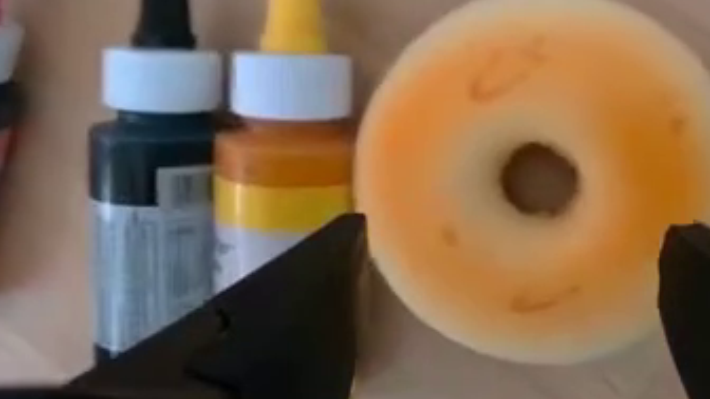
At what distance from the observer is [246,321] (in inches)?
2.87

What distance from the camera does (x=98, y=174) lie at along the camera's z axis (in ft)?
0.572

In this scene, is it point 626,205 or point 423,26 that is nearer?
point 626,205

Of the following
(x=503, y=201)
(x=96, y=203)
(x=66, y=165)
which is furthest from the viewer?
(x=66, y=165)

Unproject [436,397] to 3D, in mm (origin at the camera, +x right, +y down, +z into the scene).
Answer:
(22, 52, 187)

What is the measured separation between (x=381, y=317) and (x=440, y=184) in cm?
5.6

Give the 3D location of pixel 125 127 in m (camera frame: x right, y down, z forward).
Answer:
(-0.053, -0.017, 0.170)

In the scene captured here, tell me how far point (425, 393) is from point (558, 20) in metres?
0.107

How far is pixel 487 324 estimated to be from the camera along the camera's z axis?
0.486 feet

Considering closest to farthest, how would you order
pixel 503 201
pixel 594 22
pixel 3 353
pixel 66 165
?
pixel 594 22
pixel 503 201
pixel 66 165
pixel 3 353

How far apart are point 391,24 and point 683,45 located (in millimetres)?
70

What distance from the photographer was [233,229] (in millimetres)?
162

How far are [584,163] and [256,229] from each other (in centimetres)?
7.4

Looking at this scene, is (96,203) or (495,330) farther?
(96,203)

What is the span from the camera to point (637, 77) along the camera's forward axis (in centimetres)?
12.7

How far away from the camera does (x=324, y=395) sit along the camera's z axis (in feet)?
0.285

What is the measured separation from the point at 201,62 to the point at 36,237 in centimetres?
9.4

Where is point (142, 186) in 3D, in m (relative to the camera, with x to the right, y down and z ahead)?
(-0.049, -0.004, 0.170)

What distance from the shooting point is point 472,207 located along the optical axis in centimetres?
14.5

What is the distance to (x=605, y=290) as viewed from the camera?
5.51 inches

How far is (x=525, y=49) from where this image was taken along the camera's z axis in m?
0.133

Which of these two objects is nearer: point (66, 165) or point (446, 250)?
point (446, 250)

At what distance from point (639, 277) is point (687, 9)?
0.061 metres
